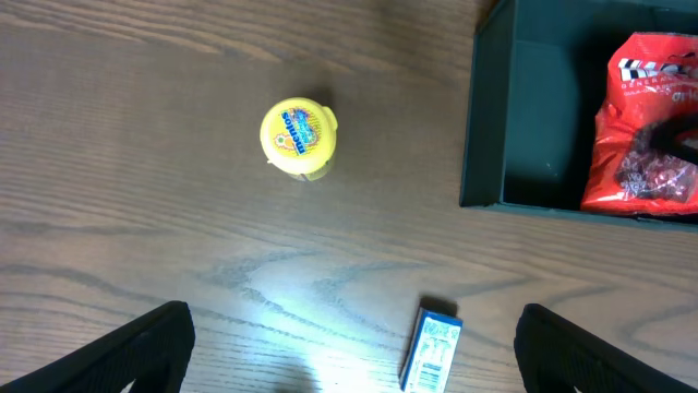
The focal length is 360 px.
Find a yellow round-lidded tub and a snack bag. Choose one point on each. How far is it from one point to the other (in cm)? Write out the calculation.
Yellow round-lidded tub: at (299, 124), depth ≈ 25.7 cm
Snack bag: at (644, 181), depth ≈ 28.3 cm
Gap in the image plane ≈ 27.7 cm
Depth gap = 28.3 - 25.7 = 2.6 cm
Distance = sqrt(gap in the image plane^2 + depth gap^2) = sqrt(27.7^2 + 2.6^2) = 27.8 cm
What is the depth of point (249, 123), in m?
0.35
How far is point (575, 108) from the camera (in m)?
0.36
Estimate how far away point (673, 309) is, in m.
0.36
